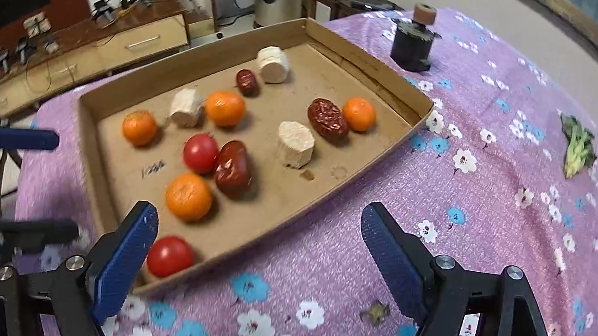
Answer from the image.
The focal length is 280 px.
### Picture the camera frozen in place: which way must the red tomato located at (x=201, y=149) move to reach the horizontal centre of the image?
Right.

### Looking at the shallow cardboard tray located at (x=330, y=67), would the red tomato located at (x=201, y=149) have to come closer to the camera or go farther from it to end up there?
Farther.

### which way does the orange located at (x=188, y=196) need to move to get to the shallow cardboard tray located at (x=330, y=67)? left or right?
Right.

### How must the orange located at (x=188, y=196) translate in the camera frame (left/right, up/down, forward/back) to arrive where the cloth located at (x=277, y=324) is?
60 millimetres to the right; 78 millimetres down; 37 millimetres back.

